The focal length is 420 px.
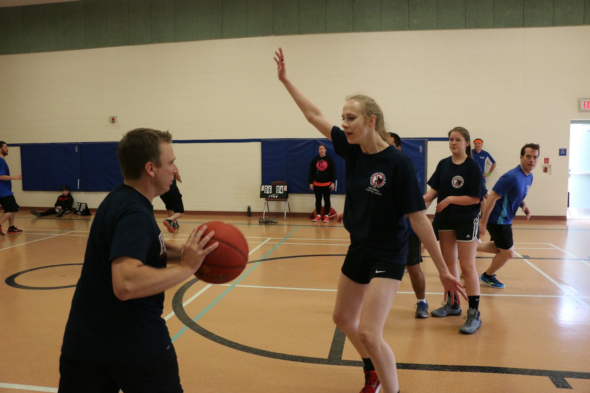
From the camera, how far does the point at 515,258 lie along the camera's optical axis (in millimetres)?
6730

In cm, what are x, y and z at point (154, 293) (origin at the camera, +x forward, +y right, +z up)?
(154, -52, -36)

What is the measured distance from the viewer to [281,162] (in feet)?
39.0

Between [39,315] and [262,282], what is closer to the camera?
[39,315]

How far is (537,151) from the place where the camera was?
15.1 feet

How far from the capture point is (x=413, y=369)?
3.15 meters

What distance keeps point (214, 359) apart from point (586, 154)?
651 inches

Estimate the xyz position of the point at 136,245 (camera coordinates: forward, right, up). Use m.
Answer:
(1.51, -0.58, -0.18)

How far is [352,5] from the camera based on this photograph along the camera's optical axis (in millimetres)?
11234

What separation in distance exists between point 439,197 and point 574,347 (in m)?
1.70

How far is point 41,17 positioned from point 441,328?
1459cm

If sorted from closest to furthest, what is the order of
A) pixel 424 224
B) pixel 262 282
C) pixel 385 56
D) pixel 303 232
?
1. pixel 424 224
2. pixel 262 282
3. pixel 303 232
4. pixel 385 56

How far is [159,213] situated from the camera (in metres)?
12.8

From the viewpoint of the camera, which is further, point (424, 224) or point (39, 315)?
point (39, 315)

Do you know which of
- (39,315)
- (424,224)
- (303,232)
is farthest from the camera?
(303,232)

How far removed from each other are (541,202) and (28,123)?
1543cm

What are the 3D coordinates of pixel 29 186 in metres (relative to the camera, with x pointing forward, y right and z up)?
(13.50, -8.61, 0.34)

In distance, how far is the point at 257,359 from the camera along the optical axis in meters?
3.32

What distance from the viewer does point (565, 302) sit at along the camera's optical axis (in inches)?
184

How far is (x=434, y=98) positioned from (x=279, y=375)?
9.72m

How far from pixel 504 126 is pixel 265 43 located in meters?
6.82

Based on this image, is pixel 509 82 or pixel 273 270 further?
pixel 509 82

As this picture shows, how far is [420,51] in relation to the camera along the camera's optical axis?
11039 mm
